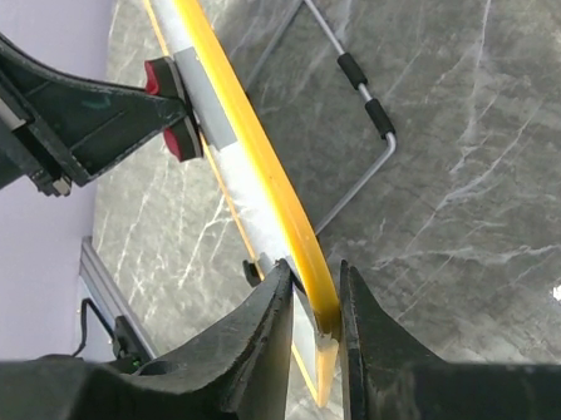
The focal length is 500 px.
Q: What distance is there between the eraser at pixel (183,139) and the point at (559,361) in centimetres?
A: approximately 27.6cm
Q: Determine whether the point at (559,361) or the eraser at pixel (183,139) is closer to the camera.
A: the point at (559,361)
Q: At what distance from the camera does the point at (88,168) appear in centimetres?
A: approximately 33.0cm
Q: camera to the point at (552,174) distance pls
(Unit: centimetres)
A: approximately 23.0cm
